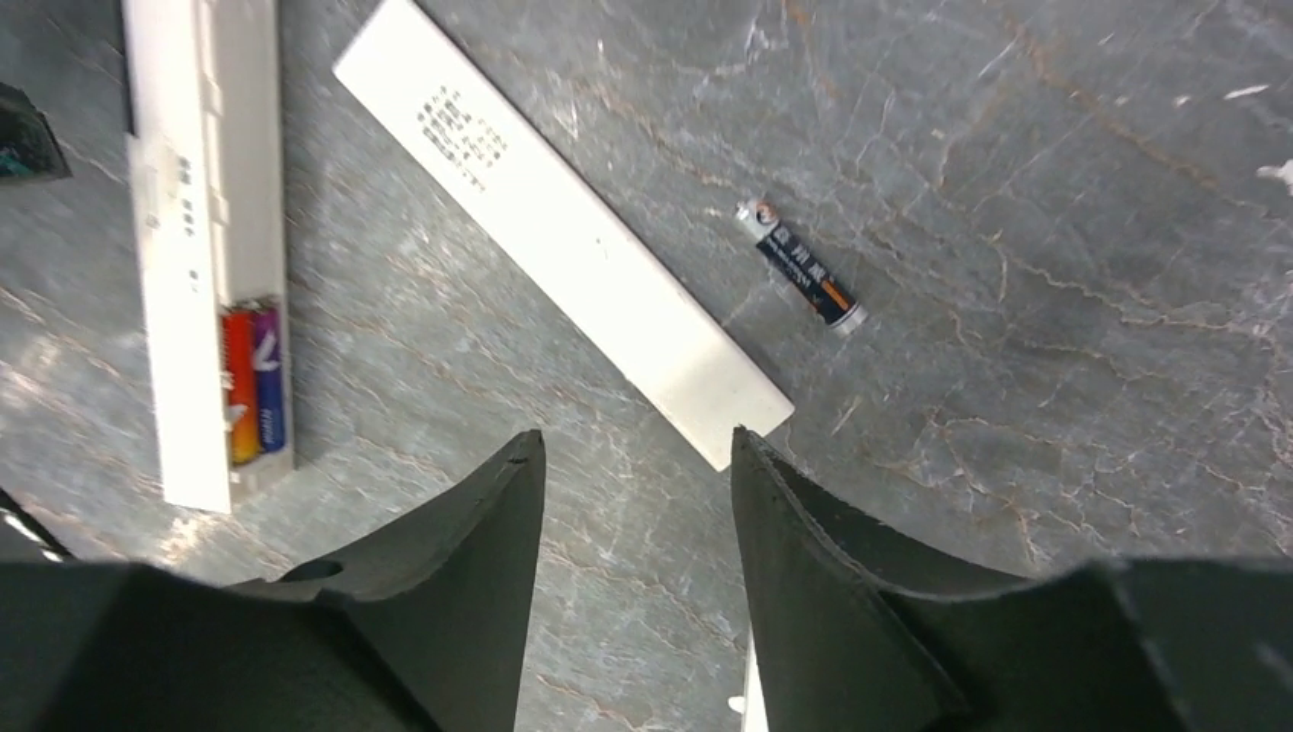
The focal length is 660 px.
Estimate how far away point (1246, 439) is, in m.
0.169
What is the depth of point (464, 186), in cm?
17.7
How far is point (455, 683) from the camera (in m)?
0.077
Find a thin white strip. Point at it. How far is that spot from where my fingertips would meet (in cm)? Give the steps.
Where the fingertips would meet: at (637, 444), depth ~ 14.9 cm
Thin white strip: at (433, 99), depth ~ 17.1 cm
Ahead = object depth - fingertip depth = 17.1 - 14.9 = 2.2 cm
Right of the fingertips ~ -5.3 cm
Down from the fingertips ~ -8.7 cm
Distance = sqrt(ahead**2 + right**2 + down**2) = sqrt(2.2**2 + (-5.3)**2 + (-8.7)**2) = 10.4 cm
